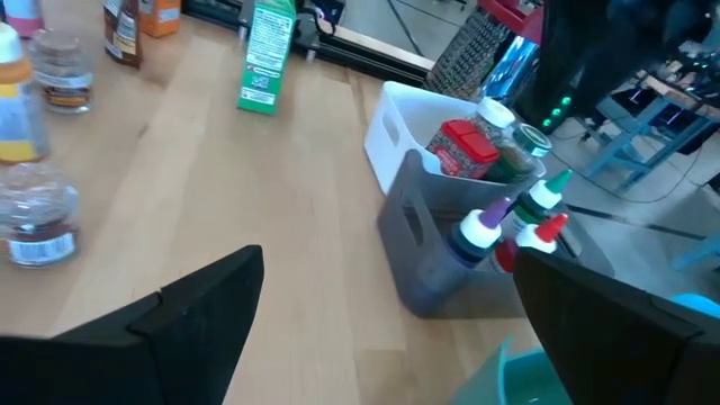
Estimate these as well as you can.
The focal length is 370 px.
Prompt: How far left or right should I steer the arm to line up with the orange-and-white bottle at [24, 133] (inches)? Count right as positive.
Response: -9.7

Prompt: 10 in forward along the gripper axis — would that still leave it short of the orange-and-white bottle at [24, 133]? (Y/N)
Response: N

